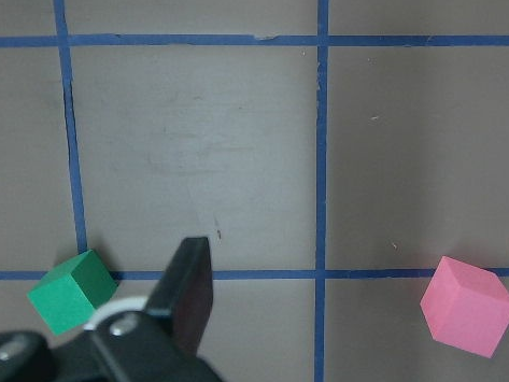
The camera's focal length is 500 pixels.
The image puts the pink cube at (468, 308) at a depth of 0.46 m.
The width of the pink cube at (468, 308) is 0.08 m.
